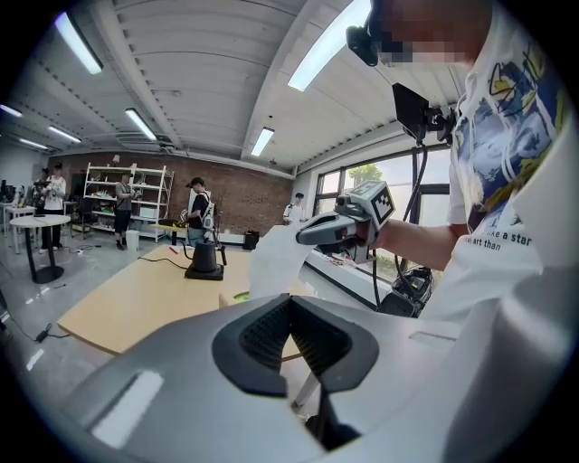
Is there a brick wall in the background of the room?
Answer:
Yes, there is.
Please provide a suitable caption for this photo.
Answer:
A wide-angle gripper view of a bright workshop where several people are standing among tables and equipment.
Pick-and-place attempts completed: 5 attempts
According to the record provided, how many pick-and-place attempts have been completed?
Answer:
A total of 5 attempts have been completed.
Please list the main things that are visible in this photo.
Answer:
The photo shows a dark gripper, a wooden-topped table with a black object on it, a thin white sheet, several people, a white shelving unit, windows and ceiling lights.
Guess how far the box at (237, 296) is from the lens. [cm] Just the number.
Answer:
42
